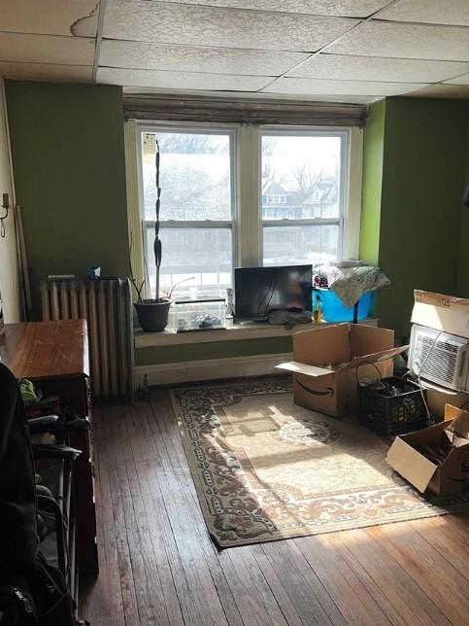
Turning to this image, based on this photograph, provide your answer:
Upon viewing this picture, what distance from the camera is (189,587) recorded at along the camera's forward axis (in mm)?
1950

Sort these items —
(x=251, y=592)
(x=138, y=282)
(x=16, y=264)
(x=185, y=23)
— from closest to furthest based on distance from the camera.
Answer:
(x=251, y=592) < (x=185, y=23) < (x=16, y=264) < (x=138, y=282)

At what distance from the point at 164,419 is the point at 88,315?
908mm

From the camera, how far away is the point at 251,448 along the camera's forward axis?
3.07 metres

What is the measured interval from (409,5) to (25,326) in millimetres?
2273

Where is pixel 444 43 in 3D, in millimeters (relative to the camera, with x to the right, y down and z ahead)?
(1095, -1406, 2690)

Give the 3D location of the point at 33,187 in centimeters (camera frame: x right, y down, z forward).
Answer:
(-139, -87, 360)

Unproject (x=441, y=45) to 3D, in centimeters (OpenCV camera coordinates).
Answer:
(109, -141, 272)

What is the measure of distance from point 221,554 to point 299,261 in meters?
2.89

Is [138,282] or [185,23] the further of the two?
[138,282]

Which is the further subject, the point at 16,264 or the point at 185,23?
the point at 16,264

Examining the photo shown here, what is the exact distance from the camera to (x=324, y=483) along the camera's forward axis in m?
2.67

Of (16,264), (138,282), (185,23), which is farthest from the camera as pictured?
(138,282)

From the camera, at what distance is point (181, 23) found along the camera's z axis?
2348mm

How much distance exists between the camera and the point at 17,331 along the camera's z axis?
2447 millimetres

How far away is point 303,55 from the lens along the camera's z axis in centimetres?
290

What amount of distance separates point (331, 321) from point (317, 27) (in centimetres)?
245

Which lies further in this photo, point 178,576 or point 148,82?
point 148,82

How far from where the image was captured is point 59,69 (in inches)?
125

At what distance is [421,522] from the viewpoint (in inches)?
91.8

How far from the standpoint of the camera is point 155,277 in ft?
13.8

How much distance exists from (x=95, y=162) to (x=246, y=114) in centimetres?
128

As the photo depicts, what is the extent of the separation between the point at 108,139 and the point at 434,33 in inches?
87.0
